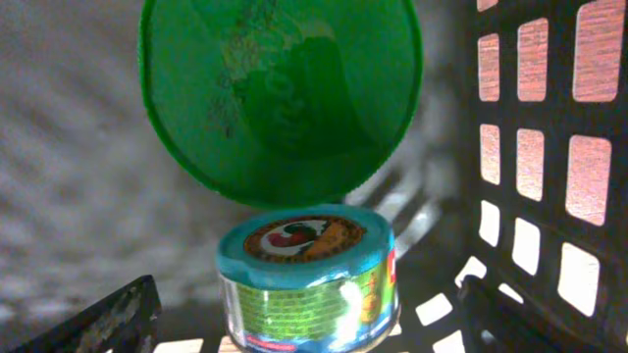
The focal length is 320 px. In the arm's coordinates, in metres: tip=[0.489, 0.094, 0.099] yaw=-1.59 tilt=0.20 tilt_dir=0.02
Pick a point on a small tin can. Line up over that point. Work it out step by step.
Small tin can: pixel (285, 284)
Going straight down, the gripper lands at: (310, 292)
Error right in the image ≈ -0.007 m
Error up in the image ≈ 0.005 m
Image right, in the arm's axes = (cos(yaw), sin(yaw)) = (cos(-1.59), sin(-1.59)) = (-0.019, -1.000)
Image up, in the arm's axes = (-sin(yaw), cos(yaw)) = (1.000, -0.019)
Move = error right × image right + error up × image up = -0.007 × (-0.019, -1.000) + 0.005 × (1.000, -0.019) = (0.005, 0.007) m
Goal = tip + move = (0.489, 0.094) + (0.005, 0.007) = (0.494, 0.101) m
Length of the move = √(0.005² + 0.007²) = 0.009 m
Lined up before the move (within 0.02 m)? 0.009 < 0.02, so yes
